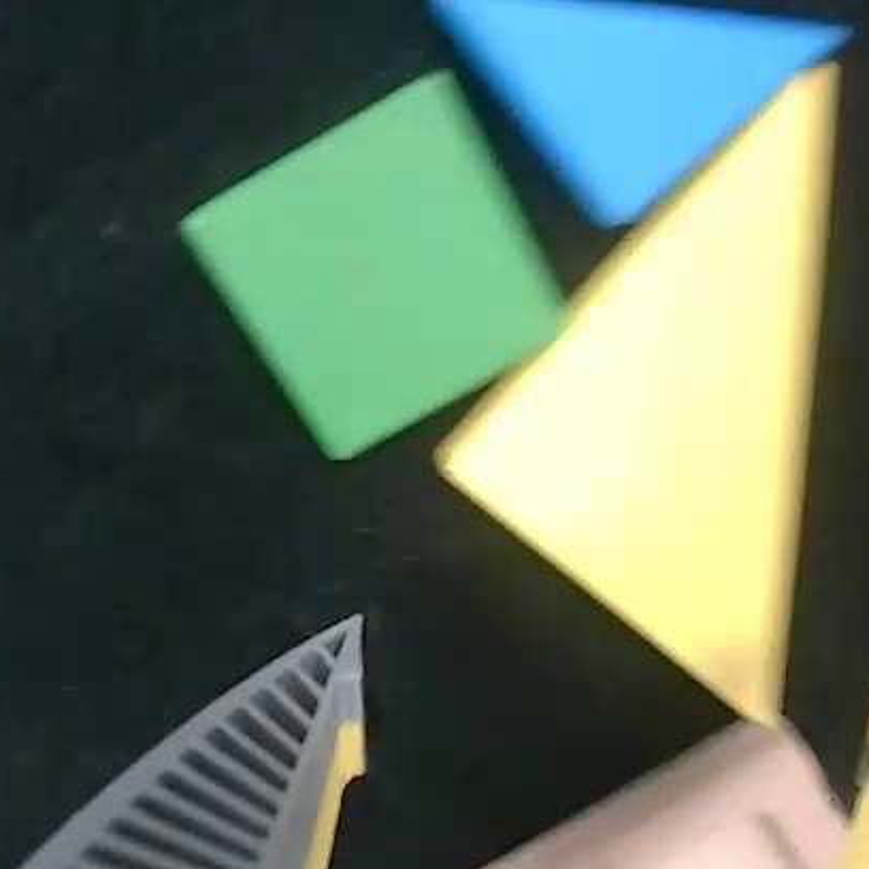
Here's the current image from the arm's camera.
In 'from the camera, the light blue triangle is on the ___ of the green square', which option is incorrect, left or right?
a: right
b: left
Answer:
b: left
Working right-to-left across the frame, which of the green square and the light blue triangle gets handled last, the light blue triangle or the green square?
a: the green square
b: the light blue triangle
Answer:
a: the green square
